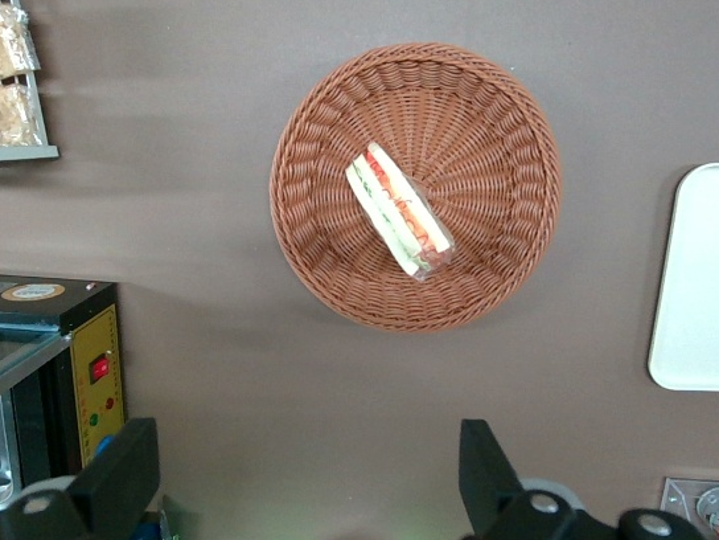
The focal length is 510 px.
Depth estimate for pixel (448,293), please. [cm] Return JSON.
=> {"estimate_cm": 57.2}
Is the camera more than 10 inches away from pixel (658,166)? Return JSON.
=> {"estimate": true}
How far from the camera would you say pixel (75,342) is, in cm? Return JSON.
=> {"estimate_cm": 52.7}
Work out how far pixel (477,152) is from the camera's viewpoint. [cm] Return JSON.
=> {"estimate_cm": 54.1}
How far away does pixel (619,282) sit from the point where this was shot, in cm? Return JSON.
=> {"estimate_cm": 59.2}
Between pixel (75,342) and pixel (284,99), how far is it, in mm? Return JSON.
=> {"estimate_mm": 337}
